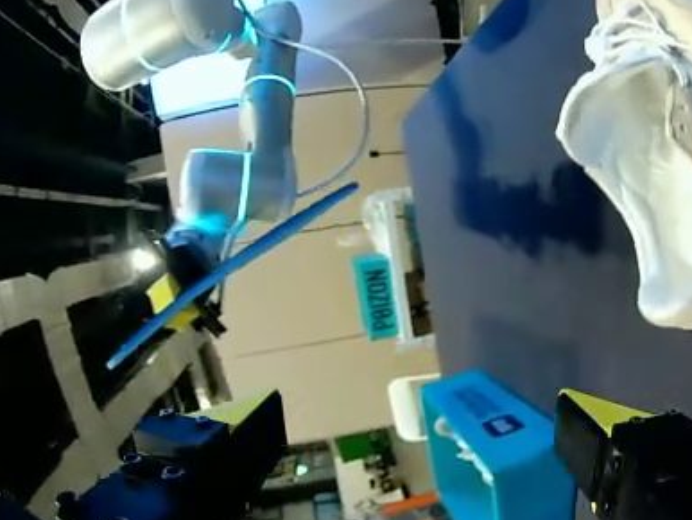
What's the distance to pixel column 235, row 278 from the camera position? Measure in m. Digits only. 2.35
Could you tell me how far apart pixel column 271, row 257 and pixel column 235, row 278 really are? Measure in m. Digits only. 0.28
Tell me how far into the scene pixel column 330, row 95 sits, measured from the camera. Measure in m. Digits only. 2.09
